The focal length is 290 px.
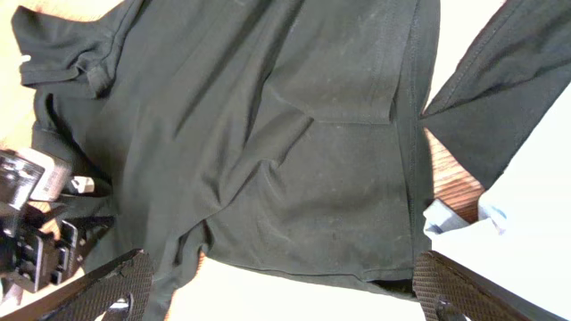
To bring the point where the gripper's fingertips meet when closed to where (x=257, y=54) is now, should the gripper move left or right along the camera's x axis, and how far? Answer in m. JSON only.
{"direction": "left", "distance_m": 0.024}

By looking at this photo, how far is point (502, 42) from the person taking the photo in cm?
19.0

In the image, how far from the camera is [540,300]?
0.214 m

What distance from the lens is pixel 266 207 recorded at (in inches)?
12.16

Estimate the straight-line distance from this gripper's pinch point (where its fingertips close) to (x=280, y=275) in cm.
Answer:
24.6

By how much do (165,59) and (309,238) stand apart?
249mm

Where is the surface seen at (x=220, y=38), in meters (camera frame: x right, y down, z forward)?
(-0.062, -0.120, 0.287)

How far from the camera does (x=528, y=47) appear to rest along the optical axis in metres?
0.186

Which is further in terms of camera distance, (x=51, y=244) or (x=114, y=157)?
(x=114, y=157)

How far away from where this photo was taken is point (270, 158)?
0.293m

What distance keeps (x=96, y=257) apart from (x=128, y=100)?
277 mm

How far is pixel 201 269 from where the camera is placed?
371mm

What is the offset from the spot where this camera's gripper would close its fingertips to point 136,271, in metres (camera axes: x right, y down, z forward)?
(-0.044, -0.001, -0.008)

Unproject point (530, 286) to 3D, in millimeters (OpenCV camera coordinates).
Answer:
(185, 95, 214)

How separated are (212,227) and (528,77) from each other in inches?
12.70

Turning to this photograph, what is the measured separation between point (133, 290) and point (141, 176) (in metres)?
0.326

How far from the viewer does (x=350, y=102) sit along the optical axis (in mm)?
249

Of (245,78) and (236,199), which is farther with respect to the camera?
(236,199)

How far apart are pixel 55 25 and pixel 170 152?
241 mm

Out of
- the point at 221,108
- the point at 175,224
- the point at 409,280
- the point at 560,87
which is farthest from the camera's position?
the point at 175,224

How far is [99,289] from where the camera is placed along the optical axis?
2.74 inches

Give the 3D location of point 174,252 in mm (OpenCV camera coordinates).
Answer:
(-145, 125, 385)

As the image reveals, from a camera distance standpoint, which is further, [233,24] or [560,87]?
[233,24]

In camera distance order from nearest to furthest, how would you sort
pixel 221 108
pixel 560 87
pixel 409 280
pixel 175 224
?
pixel 560 87 < pixel 409 280 < pixel 221 108 < pixel 175 224

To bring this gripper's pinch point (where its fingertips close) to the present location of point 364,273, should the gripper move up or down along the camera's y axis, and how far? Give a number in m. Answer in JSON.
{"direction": "down", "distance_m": 0.076}

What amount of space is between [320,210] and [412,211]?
8.3 cm

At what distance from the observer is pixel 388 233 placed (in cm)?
26.1
